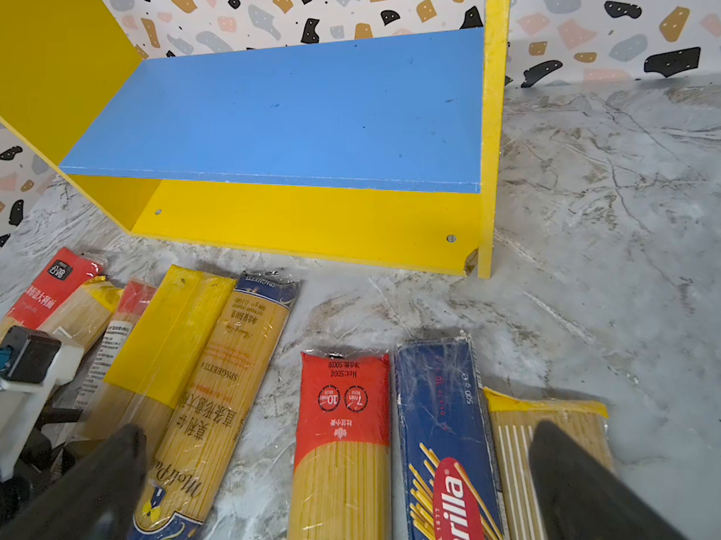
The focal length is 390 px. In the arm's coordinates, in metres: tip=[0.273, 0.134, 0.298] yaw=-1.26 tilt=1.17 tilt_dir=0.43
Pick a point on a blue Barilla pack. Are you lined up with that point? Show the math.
Blue Barilla pack: at (453, 500)
Spot straight below the gripper: (429, 520)
Offset right in the image ~ 0.019 m
Offset up in the image ~ 0.011 m
Image right, in the arm's axes = (cos(yaw), sin(yaw)) = (cos(-1.26), sin(-1.26)) = (0.306, -0.952)
Image up, in the arm's axes = (-sin(yaw), cos(yaw)) = (0.952, 0.306)
Move = offset right * image right + offset up * image up = 0.019 * (0.306, -0.952) + 0.011 * (0.952, 0.306) = (0.016, -0.015) m
Target = tip + move = (0.273, 0.134) + (0.016, -0.015) = (0.289, 0.119) m
Distance to move = sqrt(0.016**2 + (-0.015)**2) = 0.022 m
Lined up (within 0.02 m)? 0.022 >= 0.02, so no
